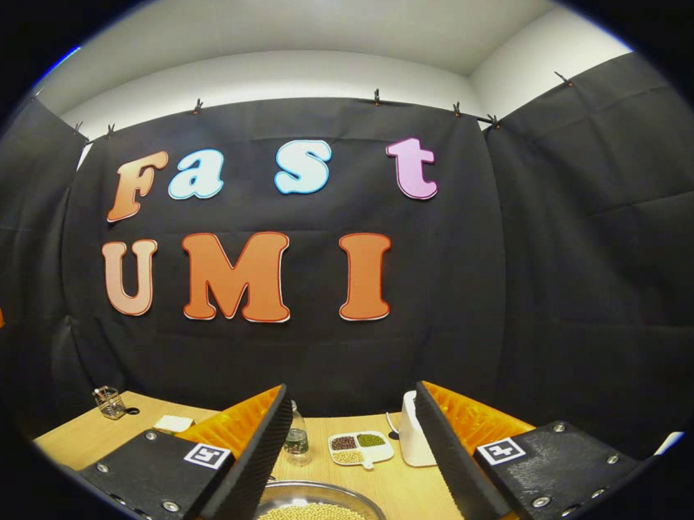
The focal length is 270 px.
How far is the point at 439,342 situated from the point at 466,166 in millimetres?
797

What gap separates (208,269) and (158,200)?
1.268 feet

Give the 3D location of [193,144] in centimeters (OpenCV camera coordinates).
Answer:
(-60.4, -52.7, 82.5)

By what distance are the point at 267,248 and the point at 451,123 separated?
0.997 m

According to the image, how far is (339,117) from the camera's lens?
2.993ft

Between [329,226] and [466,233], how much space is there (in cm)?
50.6

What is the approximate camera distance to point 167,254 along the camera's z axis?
758 millimetres

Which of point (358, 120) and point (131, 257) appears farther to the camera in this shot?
point (358, 120)

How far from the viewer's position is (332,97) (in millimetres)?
928

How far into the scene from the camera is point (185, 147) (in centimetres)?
81.9

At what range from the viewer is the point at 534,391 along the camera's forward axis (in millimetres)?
619

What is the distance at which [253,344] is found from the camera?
76.9cm

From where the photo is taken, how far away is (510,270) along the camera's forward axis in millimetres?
875

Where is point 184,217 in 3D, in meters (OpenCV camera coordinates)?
(-0.561, -0.174, 0.783)

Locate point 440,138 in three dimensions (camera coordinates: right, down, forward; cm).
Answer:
(39.2, -58.9, 96.0)

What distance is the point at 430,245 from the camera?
0.894 metres

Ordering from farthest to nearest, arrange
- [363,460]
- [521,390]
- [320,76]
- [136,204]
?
[320,76]
[136,204]
[521,390]
[363,460]

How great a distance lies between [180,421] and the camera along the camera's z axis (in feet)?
1.676

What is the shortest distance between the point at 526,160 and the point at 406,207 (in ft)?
1.851

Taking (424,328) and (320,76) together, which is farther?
(320,76)

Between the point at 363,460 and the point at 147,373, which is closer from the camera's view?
the point at 363,460

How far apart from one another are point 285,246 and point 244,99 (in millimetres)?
871

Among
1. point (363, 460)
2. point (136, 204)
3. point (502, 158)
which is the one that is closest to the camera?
point (363, 460)
